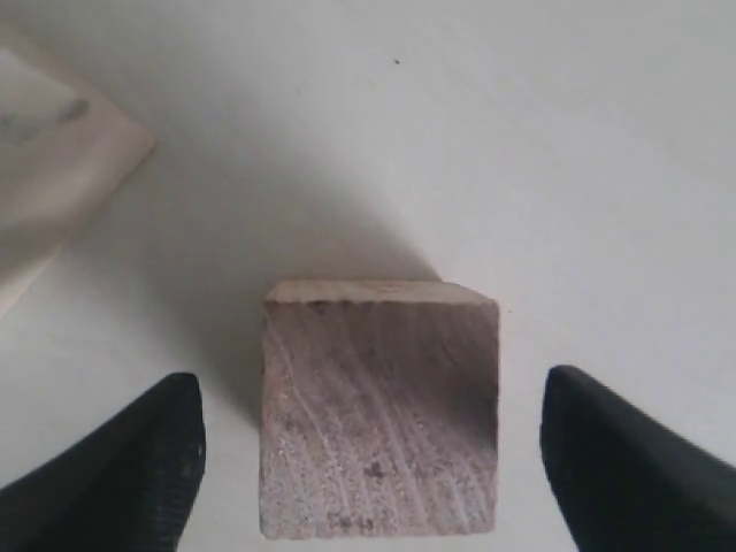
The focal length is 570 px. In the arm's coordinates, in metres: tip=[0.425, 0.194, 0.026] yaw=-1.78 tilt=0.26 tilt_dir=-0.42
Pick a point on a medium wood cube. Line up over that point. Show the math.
Medium wood cube: pixel (380, 439)
Spot straight below the gripper: (373, 414)
Gap right in the image: about 0.002 m
Gap up in the image: about -0.003 m
Image right, in the arm's axes = (cos(yaw), sin(yaw)) = (cos(-1.78), sin(-1.78)) = (-0.208, -0.978)
Image up, in the arm's axes = (-sin(yaw), cos(yaw)) = (0.978, -0.208)
Move = gap right * image right + gap up * image up = 0.002 * (-0.208, -0.978) + (-0.003) * (0.978, -0.208) = (-0.003, -0.001) m
Target = tip + move = (0.425, 0.194) + (-0.003, -0.001) = (0.422, 0.193) m
Length of the move = sqrt((-0.003)^2 + (-0.001)^2) = 0.003 m
Lined up to begin with (within 0.02 m)? 0.003 < 0.02, so yes
